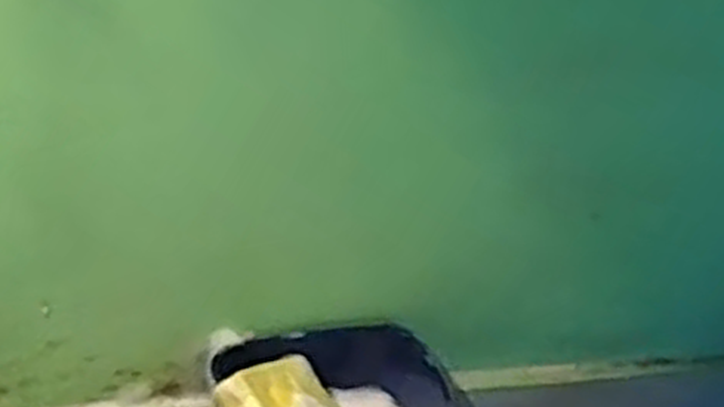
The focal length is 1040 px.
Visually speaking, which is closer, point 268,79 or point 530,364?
point 268,79

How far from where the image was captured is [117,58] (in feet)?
2.005

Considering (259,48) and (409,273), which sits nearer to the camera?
(259,48)

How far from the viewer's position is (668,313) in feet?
2.743

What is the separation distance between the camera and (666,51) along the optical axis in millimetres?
732

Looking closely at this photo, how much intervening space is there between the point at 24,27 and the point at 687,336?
0.572 m

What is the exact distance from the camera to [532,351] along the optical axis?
0.840 meters

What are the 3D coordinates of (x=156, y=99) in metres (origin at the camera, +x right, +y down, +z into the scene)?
(-0.128, -0.065, 0.642)

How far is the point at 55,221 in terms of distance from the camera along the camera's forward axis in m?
0.655

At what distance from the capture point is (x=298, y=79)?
0.682 m

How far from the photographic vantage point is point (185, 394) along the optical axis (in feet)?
2.510

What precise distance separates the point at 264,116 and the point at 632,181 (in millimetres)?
273

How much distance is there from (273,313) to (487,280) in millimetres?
163

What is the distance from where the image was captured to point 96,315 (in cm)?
70.2

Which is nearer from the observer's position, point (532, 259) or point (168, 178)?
point (168, 178)

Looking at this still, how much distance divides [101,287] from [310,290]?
15.5 centimetres

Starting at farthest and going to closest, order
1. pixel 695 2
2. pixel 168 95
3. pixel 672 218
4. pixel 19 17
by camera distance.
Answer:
pixel 672 218
pixel 695 2
pixel 168 95
pixel 19 17

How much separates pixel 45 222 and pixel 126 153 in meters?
0.069

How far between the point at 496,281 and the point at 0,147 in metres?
0.380

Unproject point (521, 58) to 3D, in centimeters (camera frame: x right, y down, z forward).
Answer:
(10.5, -9.6, 72.2)

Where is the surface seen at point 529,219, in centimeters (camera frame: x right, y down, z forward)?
(12.0, 1.2, 77.8)

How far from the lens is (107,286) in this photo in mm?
697

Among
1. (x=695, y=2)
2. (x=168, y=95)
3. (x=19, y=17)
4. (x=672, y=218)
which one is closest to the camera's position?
(x=19, y=17)
